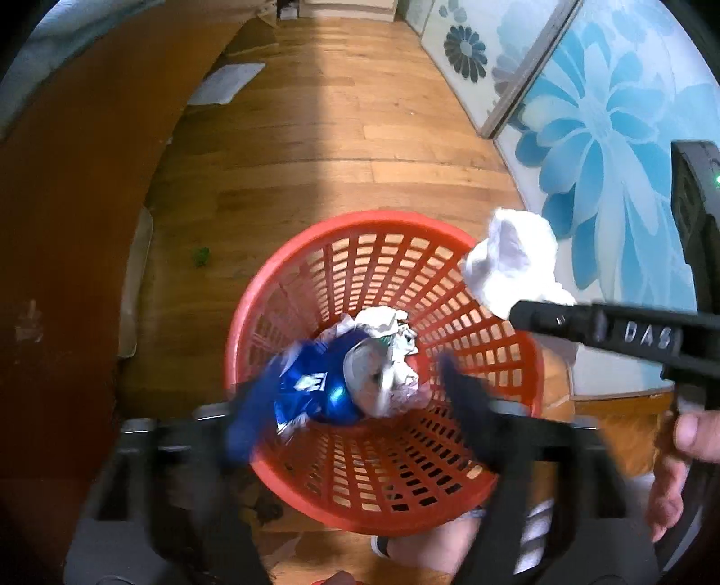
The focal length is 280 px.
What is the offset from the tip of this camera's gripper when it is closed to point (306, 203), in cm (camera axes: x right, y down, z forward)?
(-10.5, -21.3, 40.8)

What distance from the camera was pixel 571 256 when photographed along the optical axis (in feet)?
1.532

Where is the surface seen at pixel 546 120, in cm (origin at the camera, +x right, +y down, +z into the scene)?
(43.1, -39.3, 44.1)

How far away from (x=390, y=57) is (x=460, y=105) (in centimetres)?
37.3

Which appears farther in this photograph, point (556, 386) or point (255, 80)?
point (255, 80)

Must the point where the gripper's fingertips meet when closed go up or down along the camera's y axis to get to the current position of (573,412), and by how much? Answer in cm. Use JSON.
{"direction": "down", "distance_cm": 23.6}

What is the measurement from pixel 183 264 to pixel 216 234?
0.090 metres

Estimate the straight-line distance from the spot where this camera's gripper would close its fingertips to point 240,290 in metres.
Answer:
0.403

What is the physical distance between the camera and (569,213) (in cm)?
45.3

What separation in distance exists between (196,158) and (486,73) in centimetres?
83.4

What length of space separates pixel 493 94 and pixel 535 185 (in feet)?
0.973

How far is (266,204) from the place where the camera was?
533 mm

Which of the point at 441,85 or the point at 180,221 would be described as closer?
the point at 180,221

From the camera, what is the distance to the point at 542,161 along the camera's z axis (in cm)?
49.8

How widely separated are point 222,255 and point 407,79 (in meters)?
0.820

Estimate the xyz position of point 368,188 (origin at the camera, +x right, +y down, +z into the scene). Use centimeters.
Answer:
(2.0, -21.8, 56.1)

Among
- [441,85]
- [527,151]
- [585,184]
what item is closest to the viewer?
[585,184]

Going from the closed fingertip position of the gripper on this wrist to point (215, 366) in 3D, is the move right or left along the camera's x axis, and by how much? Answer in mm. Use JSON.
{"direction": "left", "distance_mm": 246}

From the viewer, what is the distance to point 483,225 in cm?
55.7

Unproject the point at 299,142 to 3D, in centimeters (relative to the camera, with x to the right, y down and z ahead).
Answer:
(-14.3, -35.8, 59.2)

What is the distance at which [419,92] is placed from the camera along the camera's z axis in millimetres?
712

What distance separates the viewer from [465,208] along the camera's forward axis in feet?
1.860

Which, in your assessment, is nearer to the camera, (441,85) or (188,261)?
(188,261)

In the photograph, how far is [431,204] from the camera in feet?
1.842

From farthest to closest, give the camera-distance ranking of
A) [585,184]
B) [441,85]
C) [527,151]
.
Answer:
[441,85]
[527,151]
[585,184]

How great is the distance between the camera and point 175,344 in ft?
1.392

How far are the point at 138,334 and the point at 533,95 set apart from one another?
1020 millimetres
